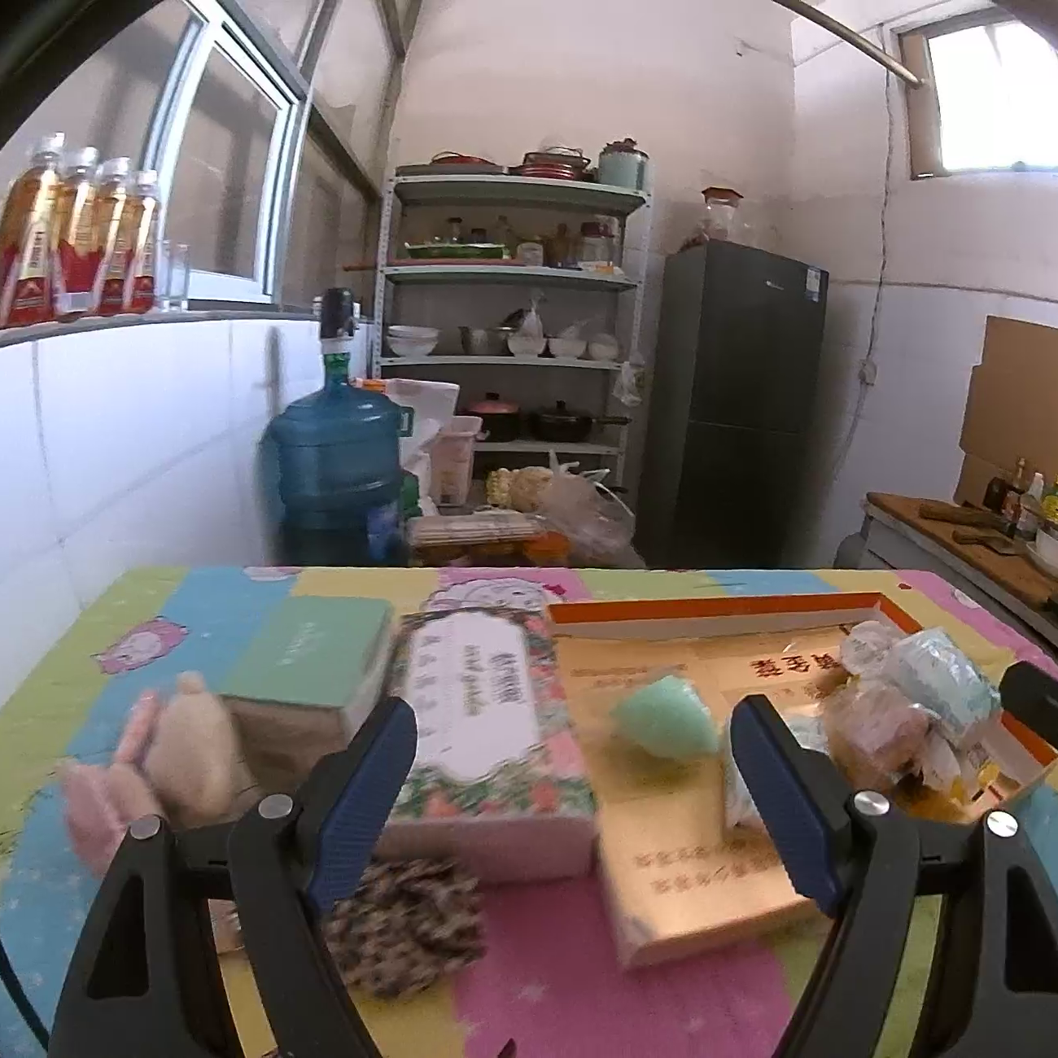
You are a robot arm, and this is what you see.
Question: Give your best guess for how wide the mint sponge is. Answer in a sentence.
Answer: A gripper closing on the mint sponge needs an opening of about 4.2 cm.

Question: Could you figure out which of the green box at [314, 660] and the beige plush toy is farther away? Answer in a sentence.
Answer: Between the green box at [314, 660] and the beige plush toy, the more distant from the lens is the green box.

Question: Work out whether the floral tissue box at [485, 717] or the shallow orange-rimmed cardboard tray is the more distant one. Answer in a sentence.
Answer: Of the floral tissue box at [485, 717] and the shallow orange-rimmed cardboard tray, the one farther from the camera is the shallow orange-rimmed cardboard tray.

